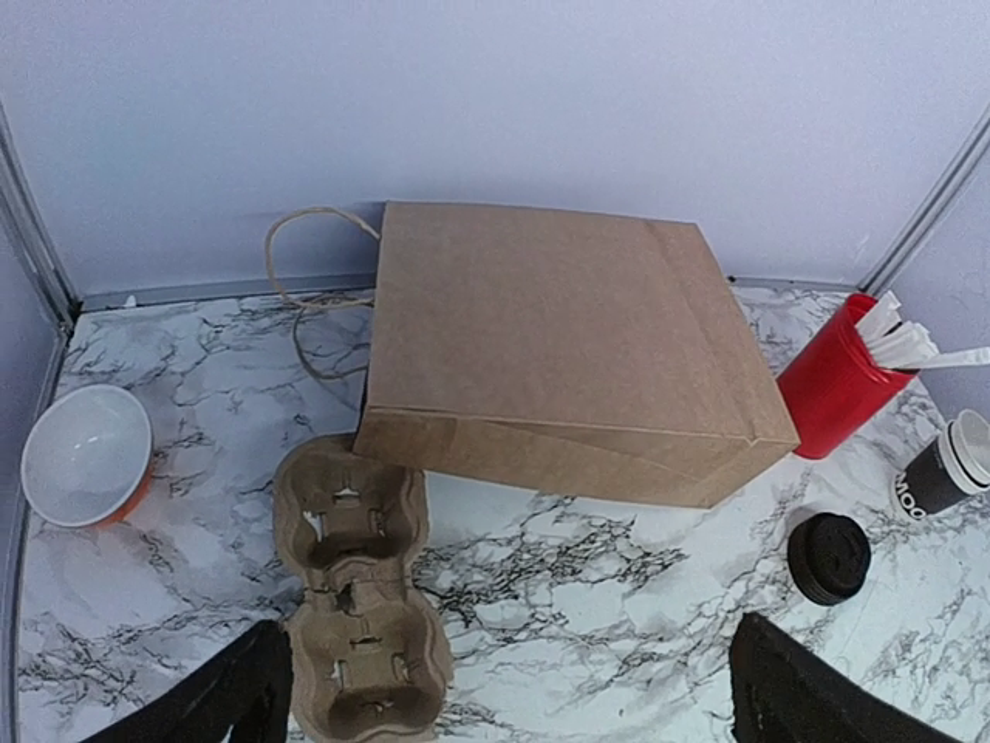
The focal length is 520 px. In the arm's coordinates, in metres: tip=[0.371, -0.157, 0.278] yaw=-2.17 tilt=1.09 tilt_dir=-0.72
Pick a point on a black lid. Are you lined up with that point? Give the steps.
Black lid: at (826, 545)
Going straight down, the gripper lands at: (426, 698)
Gap right in the image: about 0.349 m
Gap up in the image: about 0.108 m
Image right, in the arm's axes = (cos(yaw), sin(yaw)) = (cos(-2.17), sin(-2.17)) = (-0.564, -0.826)
Image up, in the arm's axes = (-sin(yaw), cos(yaw)) = (0.826, -0.564)
Move = gap right * image right + gap up * image up = 0.349 * (-0.564, -0.826) + 0.108 * (0.826, -0.564) = (-0.108, -0.349) m
Target = tip + move = (0.371, -0.157) + (-0.108, -0.349) = (0.263, -0.506) m
Length of the move = sqrt((-0.108)^2 + (-0.349)^2) = 0.365 m
Lined up (within 0.02 m)? 0.365 >= 0.02, so no
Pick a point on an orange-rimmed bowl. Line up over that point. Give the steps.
Orange-rimmed bowl: at (87, 449)
Going straight down, the gripper lands at: (426, 698)
Gap right in the image: about -0.291 m
Gap up in the image: about 0.141 m
Image right, in the arm's axes = (cos(yaw), sin(yaw)) = (cos(-2.17), sin(-2.17)) = (-0.564, -0.826)
Image up, in the arm's axes = (-sin(yaw), cos(yaw)) = (0.826, -0.564)
Move = gap right * image right + gap up * image up = -0.291 * (-0.564, -0.826) + 0.141 * (0.826, -0.564) = (0.281, 0.161) m
Target = tip + move = (0.371, -0.157) + (0.281, 0.161) = (0.652, 0.004) m
Length of the move = sqrt(0.281^2 + 0.161^2) = 0.324 m
Lined up before the move (within 0.02 m)? 0.324 >= 0.02, so no
